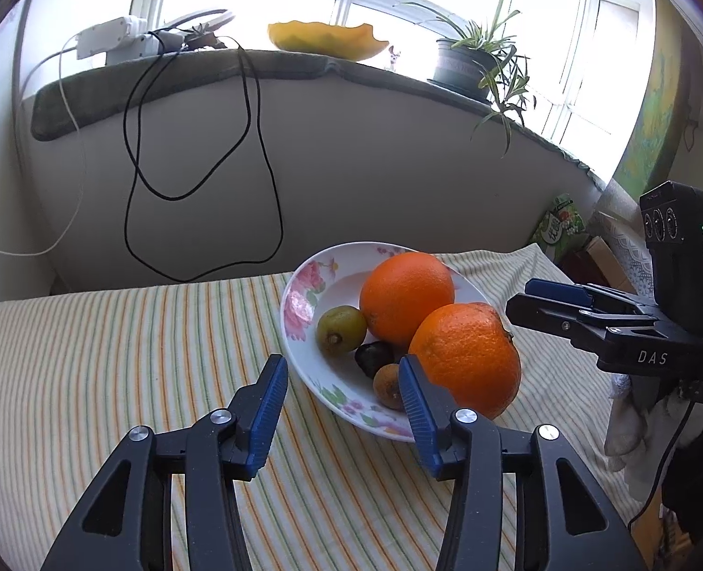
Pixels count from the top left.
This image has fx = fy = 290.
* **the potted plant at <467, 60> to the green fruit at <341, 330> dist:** 0.543 m
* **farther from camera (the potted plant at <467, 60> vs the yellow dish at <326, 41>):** the potted plant
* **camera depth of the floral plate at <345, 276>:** 0.241 m
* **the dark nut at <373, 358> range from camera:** 0.184 m
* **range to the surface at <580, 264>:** 0.659 m
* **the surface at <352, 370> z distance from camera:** 0.188 m
